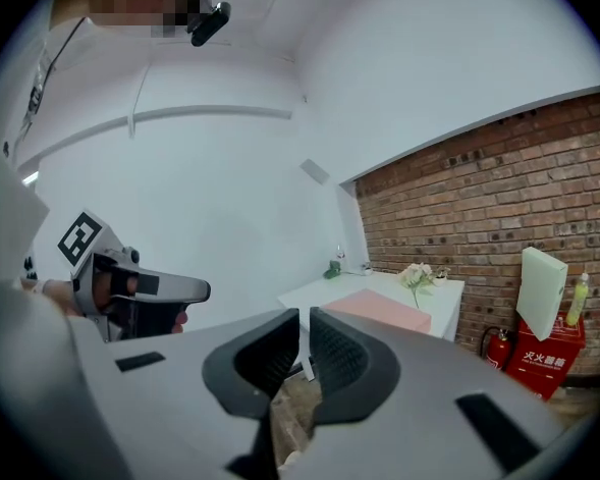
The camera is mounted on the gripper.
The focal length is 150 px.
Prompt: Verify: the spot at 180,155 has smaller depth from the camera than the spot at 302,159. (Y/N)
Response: Y

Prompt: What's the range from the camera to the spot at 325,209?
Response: about 1243 millimetres

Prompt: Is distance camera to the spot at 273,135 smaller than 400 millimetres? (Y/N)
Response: N

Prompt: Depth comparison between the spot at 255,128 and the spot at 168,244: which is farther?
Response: the spot at 255,128

